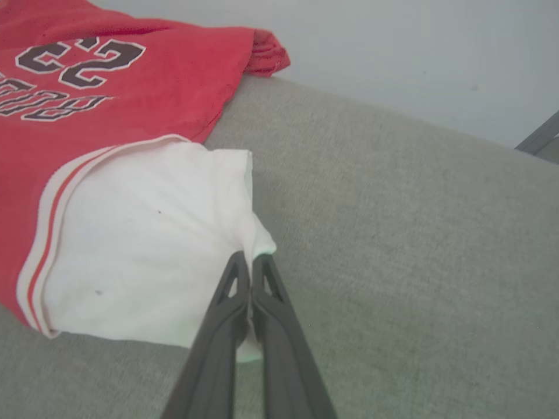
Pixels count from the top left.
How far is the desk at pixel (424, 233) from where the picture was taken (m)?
Estimated at 0.239 m.
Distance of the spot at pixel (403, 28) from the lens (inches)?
13.9 in, roughly.
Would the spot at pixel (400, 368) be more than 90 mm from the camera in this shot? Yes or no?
Yes.
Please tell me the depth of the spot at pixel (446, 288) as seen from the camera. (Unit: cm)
22.0 cm from the camera.
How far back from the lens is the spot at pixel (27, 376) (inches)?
Close to 6.1 in.
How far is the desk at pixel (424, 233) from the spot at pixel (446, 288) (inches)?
About 1.7 in, straight-line.
